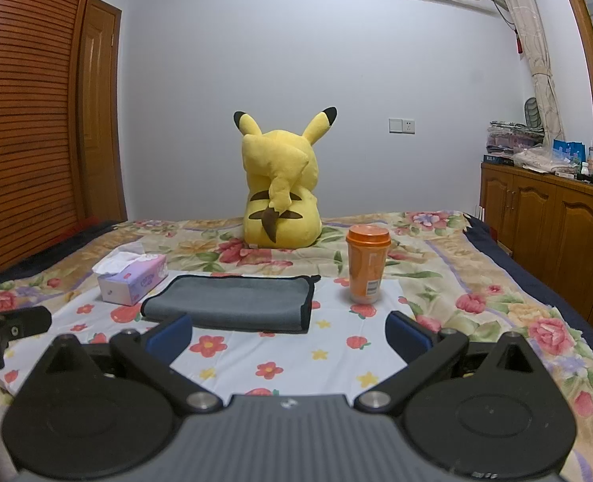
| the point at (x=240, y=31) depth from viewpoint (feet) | 5.1 |
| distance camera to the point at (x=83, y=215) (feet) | 3.1 |
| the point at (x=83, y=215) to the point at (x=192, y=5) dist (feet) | 5.5 |
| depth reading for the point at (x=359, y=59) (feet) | 5.1 |
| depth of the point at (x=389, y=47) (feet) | 5.0 |
